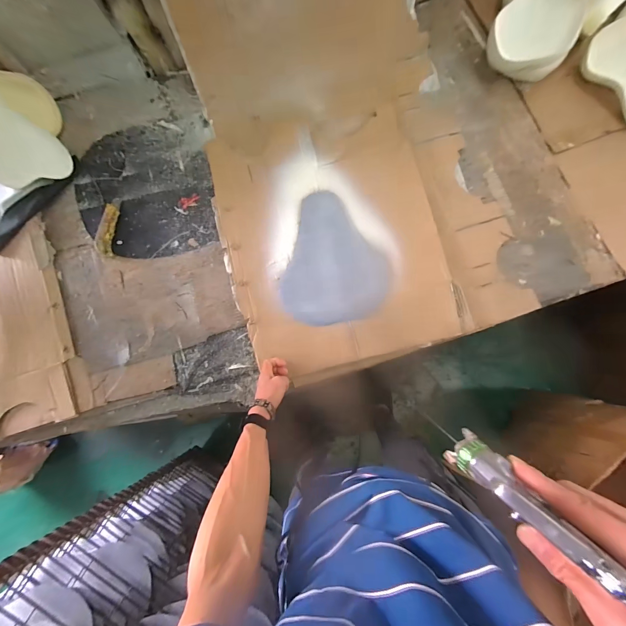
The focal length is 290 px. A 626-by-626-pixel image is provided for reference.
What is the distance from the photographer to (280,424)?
1312 mm

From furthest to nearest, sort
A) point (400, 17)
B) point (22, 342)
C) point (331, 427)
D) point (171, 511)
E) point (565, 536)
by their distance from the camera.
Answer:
point (331, 427), point (171, 511), point (400, 17), point (22, 342), point (565, 536)

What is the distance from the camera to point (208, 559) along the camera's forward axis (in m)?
0.315

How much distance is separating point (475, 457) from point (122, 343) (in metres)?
0.741

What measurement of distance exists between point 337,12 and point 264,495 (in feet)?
3.269

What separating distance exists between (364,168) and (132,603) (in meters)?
1.084

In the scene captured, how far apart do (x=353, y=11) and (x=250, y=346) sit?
82.4 cm

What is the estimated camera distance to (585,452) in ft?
2.736

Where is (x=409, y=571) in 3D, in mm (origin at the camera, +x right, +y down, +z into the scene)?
(102, 275, 311)

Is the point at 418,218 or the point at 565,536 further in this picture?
the point at 418,218

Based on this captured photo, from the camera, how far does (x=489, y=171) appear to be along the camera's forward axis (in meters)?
0.759

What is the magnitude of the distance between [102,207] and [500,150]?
1.036 m

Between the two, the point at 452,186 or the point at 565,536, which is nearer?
the point at 565,536

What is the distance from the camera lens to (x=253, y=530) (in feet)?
1.174

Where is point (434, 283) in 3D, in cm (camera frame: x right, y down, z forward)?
(27.6, -6.7, 66.4)

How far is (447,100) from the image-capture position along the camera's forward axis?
2.556 feet

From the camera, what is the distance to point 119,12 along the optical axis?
0.681 metres

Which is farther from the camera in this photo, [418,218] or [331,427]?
[331,427]

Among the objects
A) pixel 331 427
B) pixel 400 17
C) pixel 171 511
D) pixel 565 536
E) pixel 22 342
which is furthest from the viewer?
pixel 331 427

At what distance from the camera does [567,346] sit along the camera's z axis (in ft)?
4.518

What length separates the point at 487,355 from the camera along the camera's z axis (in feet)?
4.792

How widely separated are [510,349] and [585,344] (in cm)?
28.3

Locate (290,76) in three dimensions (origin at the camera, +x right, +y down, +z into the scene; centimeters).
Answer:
(-5.5, -58.6, 72.5)
